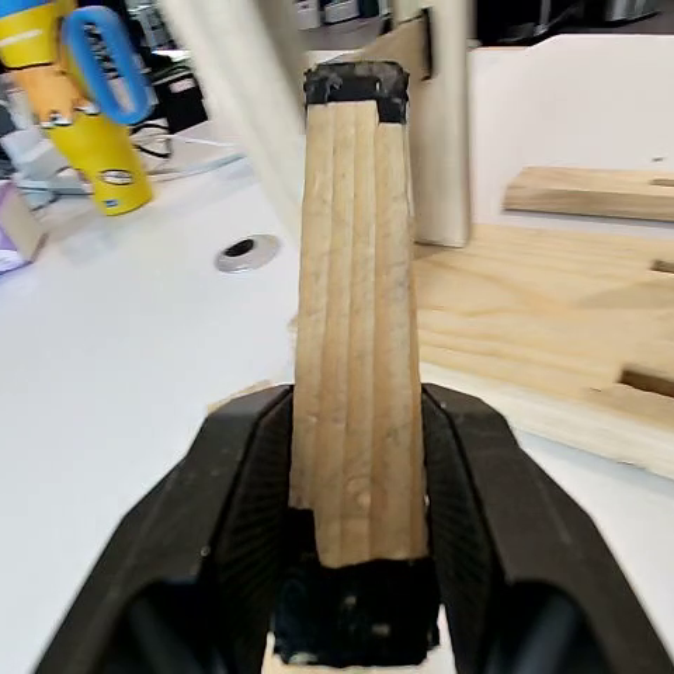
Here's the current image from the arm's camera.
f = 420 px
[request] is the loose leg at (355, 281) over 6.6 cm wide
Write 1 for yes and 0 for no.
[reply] 0
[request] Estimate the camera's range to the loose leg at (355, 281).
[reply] about 0.101 m
